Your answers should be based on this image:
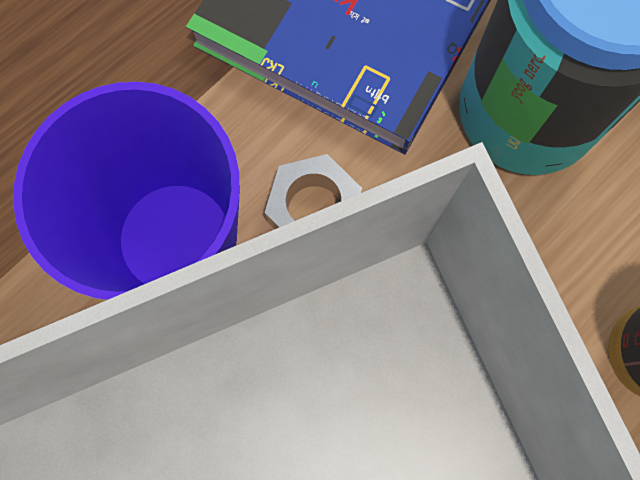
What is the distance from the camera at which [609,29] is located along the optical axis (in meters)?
0.230

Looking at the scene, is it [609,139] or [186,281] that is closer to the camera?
[186,281]

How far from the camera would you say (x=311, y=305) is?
1.101 feet

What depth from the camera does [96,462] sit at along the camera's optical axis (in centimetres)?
32.2

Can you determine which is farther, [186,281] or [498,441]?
[498,441]

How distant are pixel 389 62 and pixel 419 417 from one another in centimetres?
16.1

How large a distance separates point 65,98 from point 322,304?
6.36 inches

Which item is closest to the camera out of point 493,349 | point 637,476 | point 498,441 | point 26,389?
point 637,476

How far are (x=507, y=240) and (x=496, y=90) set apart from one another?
8.9 centimetres

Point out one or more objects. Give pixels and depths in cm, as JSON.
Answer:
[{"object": "cup", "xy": [126, 188], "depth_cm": 33.1}]

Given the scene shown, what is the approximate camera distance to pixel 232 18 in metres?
0.348

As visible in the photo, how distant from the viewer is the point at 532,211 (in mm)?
346

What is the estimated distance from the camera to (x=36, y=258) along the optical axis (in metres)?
0.256

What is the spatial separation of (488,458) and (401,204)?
141mm

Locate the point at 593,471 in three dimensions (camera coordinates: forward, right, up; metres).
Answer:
(0.238, 0.088, -0.074)

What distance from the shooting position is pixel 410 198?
23.7cm

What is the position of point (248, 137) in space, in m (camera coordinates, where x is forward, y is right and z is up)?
(0.356, -0.034, 0.049)

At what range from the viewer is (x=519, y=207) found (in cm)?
34.7
